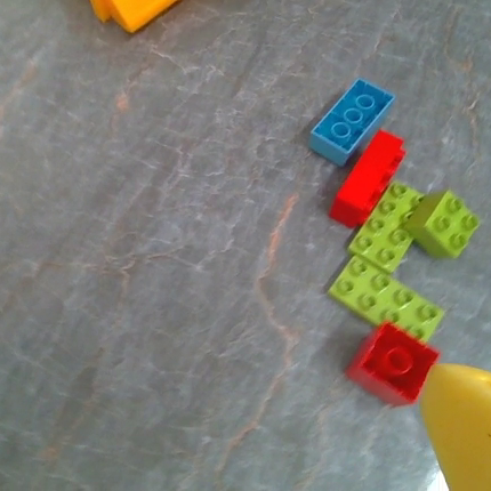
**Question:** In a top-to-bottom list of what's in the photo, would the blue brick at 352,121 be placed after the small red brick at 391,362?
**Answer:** no

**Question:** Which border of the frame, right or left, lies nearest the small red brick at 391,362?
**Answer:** right

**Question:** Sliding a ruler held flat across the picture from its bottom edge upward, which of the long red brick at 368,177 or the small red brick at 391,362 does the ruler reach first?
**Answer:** the small red brick

